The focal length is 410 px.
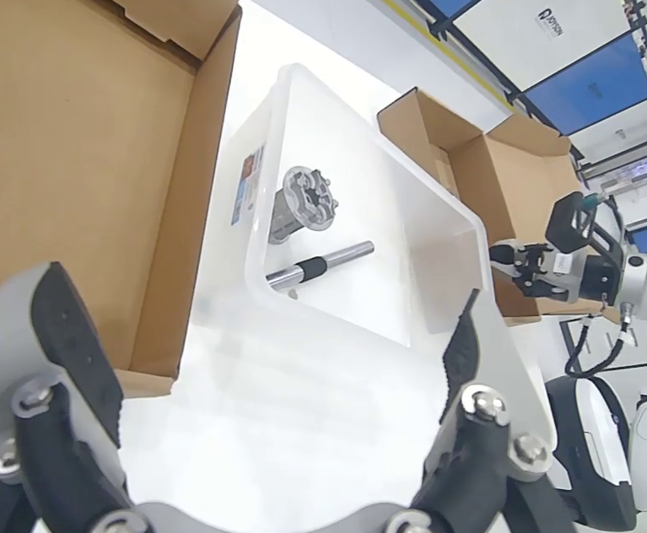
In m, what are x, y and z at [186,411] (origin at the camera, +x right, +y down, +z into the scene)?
(-0.095, 0.103, 0.270)

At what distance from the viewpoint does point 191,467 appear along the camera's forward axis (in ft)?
0.853

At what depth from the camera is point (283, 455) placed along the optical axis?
31.9 centimetres

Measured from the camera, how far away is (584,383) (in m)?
1.997

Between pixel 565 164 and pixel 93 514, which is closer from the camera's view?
pixel 93 514

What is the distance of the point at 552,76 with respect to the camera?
3.641m

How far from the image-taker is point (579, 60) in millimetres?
3531

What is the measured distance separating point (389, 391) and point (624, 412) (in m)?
2.255

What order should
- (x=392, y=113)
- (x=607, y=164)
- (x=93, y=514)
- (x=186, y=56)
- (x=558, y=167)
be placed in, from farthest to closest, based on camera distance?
(x=607, y=164) > (x=558, y=167) > (x=392, y=113) > (x=186, y=56) > (x=93, y=514)

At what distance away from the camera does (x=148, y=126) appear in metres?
0.318

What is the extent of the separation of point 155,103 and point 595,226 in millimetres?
465

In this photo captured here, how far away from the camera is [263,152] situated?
0.911 ft

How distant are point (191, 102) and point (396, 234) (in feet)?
0.931

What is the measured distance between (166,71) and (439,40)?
3.018 metres

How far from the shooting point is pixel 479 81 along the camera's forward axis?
3.233m

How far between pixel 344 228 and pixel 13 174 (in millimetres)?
329

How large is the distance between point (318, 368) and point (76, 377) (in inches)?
12.01

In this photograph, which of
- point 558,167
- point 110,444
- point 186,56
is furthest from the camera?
point 558,167

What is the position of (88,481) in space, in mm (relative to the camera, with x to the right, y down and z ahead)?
(-44, 41, 67)

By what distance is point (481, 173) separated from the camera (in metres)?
0.690

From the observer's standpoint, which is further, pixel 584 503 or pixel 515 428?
pixel 584 503

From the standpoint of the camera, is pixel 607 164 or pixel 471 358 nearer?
pixel 471 358

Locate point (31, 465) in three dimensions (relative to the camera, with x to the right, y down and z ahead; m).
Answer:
(-0.054, 0.038, 0.065)
